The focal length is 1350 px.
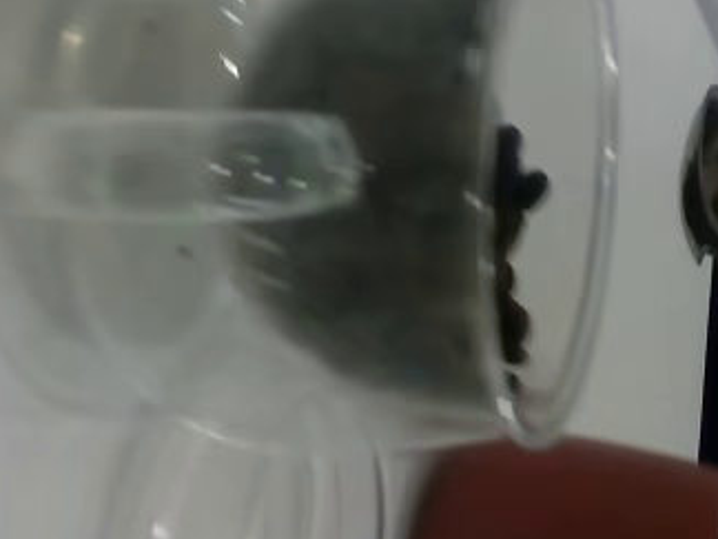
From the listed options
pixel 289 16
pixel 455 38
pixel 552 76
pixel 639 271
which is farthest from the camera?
pixel 639 271

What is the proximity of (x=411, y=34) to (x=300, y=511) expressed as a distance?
0.156 m

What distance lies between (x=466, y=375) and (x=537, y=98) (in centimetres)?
7.3

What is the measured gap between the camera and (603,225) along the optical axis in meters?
0.265

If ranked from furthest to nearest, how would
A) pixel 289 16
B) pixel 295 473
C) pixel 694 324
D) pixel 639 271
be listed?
pixel 694 324 → pixel 639 271 → pixel 295 473 → pixel 289 16

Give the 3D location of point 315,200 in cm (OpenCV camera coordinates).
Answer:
(-0.6, -1.0, 19.8)

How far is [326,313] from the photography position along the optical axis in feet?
0.682

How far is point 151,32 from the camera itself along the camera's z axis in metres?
0.250

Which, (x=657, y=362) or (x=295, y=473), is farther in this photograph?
(x=657, y=362)

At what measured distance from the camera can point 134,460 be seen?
25.3 cm

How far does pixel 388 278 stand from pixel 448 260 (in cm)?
1.1

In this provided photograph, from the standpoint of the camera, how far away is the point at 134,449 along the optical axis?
0.830 ft

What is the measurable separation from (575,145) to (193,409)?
9.2cm

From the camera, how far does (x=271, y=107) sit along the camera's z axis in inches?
8.13

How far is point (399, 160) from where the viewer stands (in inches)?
7.55

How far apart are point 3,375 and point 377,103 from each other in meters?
0.075

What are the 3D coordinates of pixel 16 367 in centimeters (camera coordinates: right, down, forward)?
(-5.5, 1.6, 22.1)

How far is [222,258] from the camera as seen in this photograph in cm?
21.7

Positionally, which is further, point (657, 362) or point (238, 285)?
point (657, 362)

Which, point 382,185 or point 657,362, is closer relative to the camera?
point 382,185

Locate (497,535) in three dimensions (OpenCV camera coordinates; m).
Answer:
(0.038, 0.074, 0.375)

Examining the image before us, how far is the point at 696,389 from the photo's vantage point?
0.884 meters

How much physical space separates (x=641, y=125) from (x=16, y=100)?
0.508 metres
